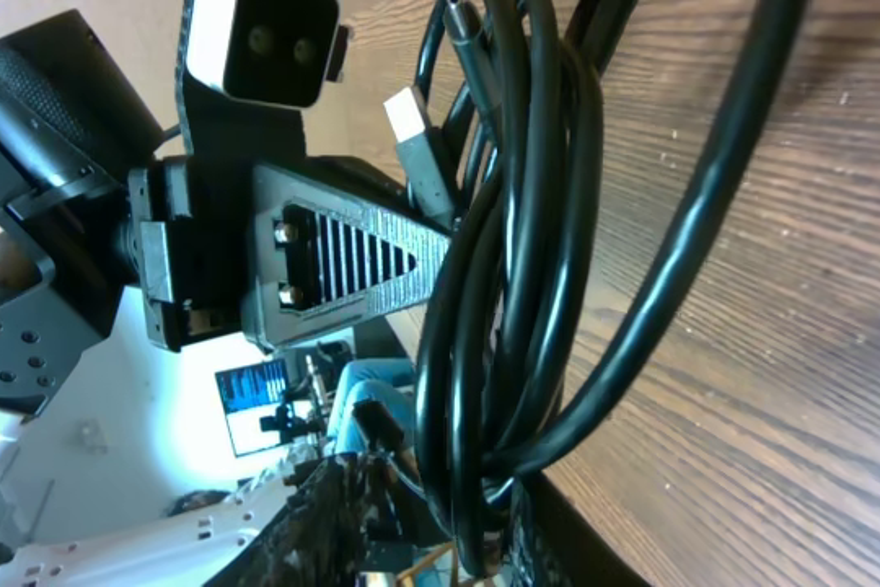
The white plug located at (413,132) is located 10 cm from the end effector's fingertips.
